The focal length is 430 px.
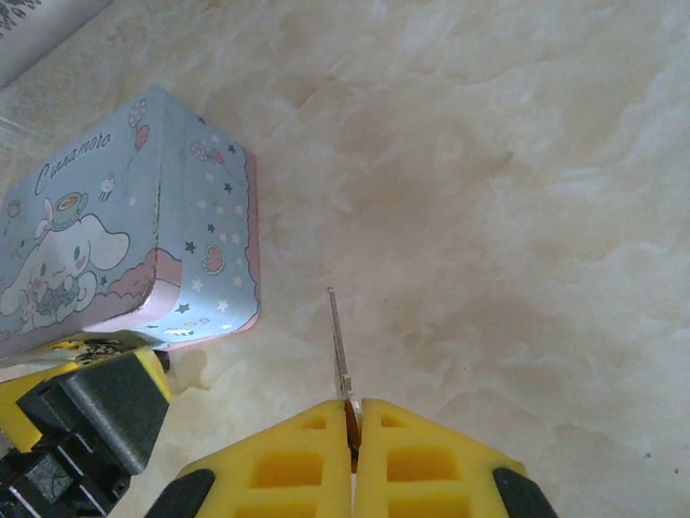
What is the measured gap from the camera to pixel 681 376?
0.470ft

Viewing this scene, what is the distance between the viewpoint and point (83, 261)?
0.701 ft

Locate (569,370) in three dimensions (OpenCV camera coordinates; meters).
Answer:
(0.086, 0.041, 0.161)

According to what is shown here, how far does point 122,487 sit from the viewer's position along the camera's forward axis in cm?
19.8

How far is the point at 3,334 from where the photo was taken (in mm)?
238

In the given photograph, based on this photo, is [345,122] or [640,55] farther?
[345,122]

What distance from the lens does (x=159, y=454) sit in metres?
0.261

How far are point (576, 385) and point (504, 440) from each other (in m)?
0.035

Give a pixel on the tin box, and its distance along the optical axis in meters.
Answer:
(119, 232), 0.204 meters

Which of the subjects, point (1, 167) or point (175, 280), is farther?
point (1, 167)

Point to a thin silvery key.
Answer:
(339, 339)

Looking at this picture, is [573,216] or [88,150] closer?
[573,216]

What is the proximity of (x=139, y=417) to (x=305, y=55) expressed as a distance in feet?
0.795

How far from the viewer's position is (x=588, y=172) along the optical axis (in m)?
0.176

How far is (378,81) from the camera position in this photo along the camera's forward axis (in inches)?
9.72

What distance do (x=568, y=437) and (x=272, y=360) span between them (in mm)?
147

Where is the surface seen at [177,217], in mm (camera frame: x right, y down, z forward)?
(-80, -22, 202)

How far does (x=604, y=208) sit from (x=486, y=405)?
9.2 cm

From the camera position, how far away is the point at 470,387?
17.8cm
